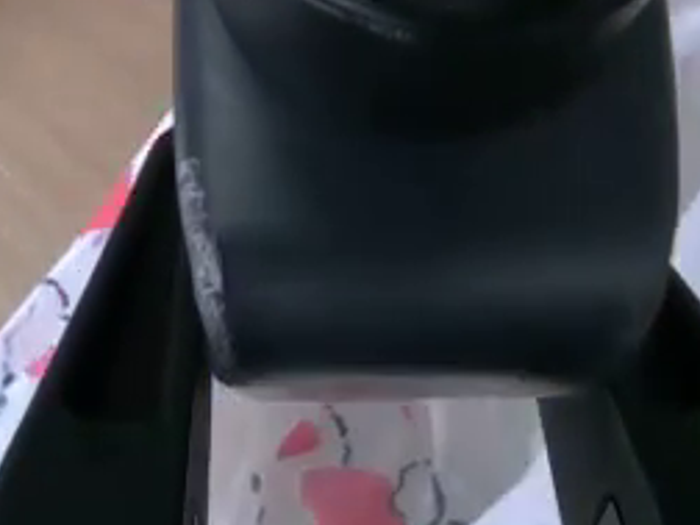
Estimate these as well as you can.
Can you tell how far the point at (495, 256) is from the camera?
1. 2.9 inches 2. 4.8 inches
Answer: 1.
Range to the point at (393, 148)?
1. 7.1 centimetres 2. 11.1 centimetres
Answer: 1.
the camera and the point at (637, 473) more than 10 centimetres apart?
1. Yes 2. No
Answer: 2.
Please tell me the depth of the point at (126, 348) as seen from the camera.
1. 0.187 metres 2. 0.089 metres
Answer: 2.
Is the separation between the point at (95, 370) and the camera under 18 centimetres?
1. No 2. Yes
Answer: 2.
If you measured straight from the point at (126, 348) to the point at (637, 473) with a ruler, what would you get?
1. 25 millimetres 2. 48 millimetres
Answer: 2.
